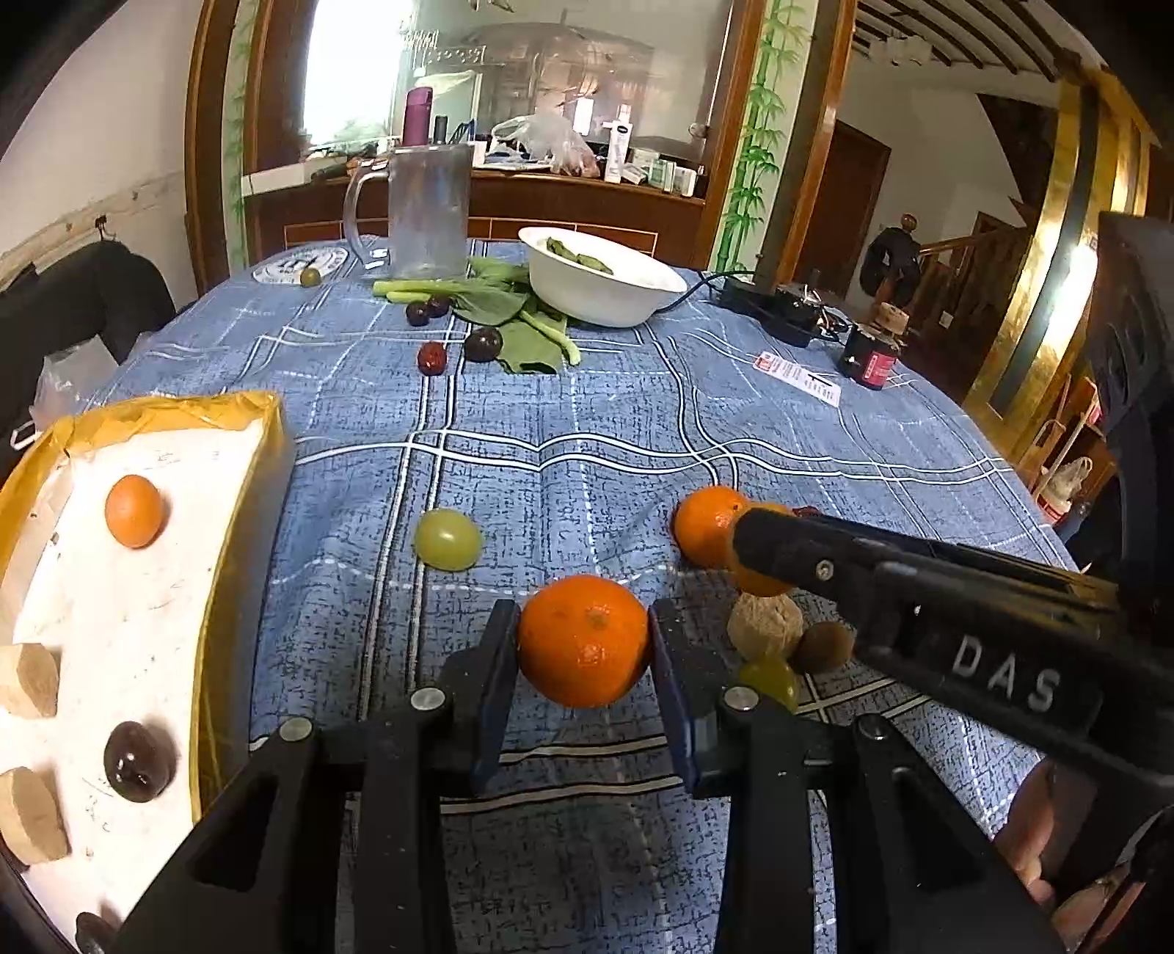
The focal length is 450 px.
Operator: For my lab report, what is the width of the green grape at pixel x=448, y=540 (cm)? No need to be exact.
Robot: Somewhere near 3 centimeters.
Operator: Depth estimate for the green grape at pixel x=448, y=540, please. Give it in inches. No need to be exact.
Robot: Maybe 6 inches.
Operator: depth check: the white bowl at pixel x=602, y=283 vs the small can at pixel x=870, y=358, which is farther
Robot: The small can, I'd say.
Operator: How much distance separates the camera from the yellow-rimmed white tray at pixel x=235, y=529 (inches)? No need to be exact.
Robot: It's roughly 5 inches from the lens.
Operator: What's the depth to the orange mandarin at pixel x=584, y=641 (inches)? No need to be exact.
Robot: I'd say 4 inches.
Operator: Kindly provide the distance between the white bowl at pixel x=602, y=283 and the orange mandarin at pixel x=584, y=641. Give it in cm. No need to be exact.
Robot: approx 28 centimeters
